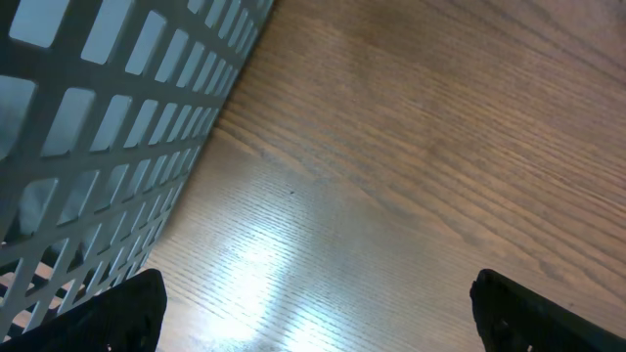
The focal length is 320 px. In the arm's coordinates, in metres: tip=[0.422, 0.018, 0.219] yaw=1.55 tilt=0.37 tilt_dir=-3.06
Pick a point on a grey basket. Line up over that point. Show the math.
Grey basket: at (120, 67)
Spot straight below the gripper: (323, 190)
Error right in the image ≈ -0.077 m
Error up in the image ≈ 0.072 m
Image right, in the arm's axes = (cos(yaw), sin(yaw)) = (cos(1.55), sin(1.55)) = (0.021, 1.000)
Image up, in the arm's axes = (-sin(yaw), cos(yaw)) = (-1.000, 0.021)
Move = error right × image right + error up × image up = -0.077 × (0.021, 1.000) + 0.072 × (-1.000, 0.021) = (-0.074, -0.075) m
Target = tip + move = (0.422, 0.018) + (-0.074, -0.075) = (0.348, -0.057) m
Distance to move = √((-0.074)² + (-0.075)²) = 0.105 m
Lined up to begin with (within 0.02 m)? 0.105 ≥ 0.02, so no
